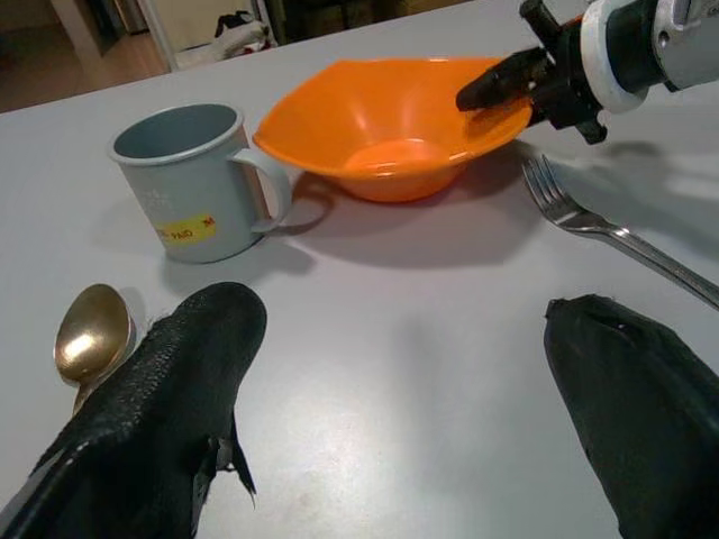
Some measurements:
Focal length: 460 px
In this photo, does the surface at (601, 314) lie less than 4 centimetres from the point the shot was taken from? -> no
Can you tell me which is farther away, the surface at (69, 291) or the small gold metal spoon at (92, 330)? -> the surface at (69, 291)
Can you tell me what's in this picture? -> A robot gripper is at the rim of an orange bowl on a white table, with a grey mug, a gold spoon and a silver fork nearby, and two dark gripper fingers in the foreground.
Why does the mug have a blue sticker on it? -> The sticker on the mug is yellow, not blue.
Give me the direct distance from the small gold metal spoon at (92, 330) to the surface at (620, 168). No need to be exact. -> 35 centimetres
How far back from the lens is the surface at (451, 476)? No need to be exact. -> 18 centimetres
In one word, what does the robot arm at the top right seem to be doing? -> Grasping
